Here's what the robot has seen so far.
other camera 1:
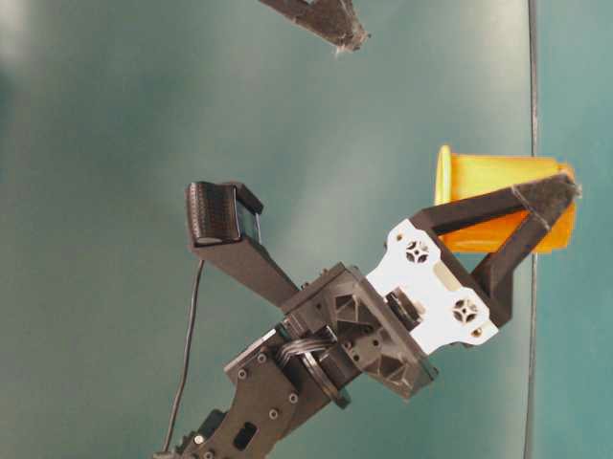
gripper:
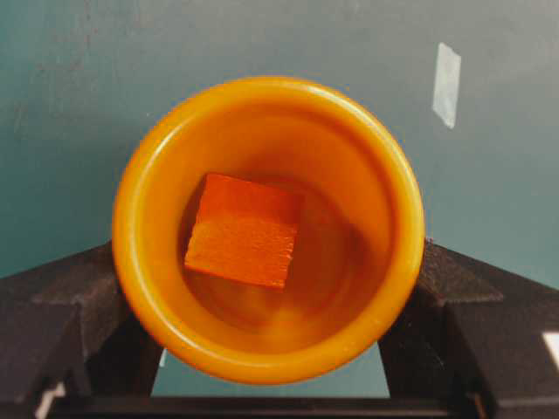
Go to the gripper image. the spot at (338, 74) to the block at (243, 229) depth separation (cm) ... 11.6
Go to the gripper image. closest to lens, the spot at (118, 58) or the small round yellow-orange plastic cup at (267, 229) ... small round yellow-orange plastic cup at (267, 229)
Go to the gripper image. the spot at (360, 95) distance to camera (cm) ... 23.8
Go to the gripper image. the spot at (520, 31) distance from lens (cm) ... 24.7
